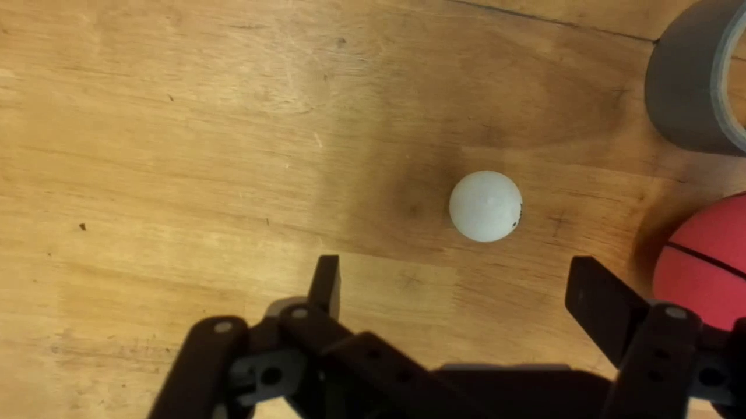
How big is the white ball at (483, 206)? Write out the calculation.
Real size ≈ 3.8 cm
Edges: (449, 206), (521, 206)
Size in the image = 521 - 449 = 72 px
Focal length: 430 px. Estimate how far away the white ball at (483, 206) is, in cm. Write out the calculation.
Depth = focal length × real size / size in the image = 430 × 3.8 / 72 = 22.7 cm
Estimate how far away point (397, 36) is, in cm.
24.0
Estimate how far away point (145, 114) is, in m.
0.243
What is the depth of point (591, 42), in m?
0.244
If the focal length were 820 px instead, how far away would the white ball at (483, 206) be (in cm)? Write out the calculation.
Depth = focal length × real size / size in the image = 820 × 3.8 / 72 = 43.3 cm
